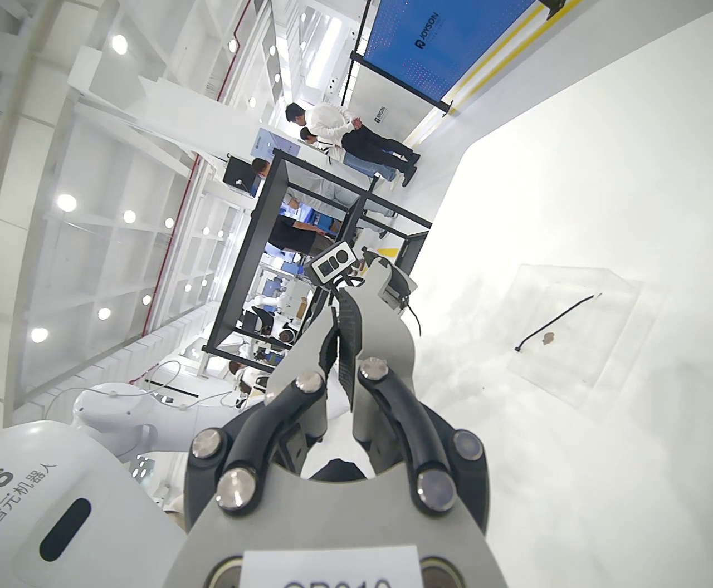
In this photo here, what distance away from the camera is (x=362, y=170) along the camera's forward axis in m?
4.66

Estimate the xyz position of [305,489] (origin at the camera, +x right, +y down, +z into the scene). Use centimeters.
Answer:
(-1.2, 5.2, 6.2)

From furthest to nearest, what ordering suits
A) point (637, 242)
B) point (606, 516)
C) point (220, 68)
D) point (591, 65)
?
point (220, 68)
point (591, 65)
point (637, 242)
point (606, 516)

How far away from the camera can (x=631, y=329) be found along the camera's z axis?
218mm

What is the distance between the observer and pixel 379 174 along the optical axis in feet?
14.84

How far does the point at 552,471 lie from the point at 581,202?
296mm

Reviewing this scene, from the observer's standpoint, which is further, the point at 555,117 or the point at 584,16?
the point at 584,16

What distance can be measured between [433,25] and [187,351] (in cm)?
750.8

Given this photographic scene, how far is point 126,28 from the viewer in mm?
3108

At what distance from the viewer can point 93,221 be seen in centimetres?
366.1

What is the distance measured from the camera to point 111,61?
117.24 inches

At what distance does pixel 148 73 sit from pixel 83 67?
112.6 cm

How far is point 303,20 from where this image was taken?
5.39 m

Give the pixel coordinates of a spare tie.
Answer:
[541, 328]

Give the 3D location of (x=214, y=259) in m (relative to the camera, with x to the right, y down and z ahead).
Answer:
(-3.669, -0.416, 7.003)

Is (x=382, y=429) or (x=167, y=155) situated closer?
(x=382, y=429)

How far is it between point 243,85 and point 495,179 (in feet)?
22.34

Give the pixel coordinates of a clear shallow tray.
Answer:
[599, 345]

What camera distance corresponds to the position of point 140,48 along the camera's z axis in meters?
3.47
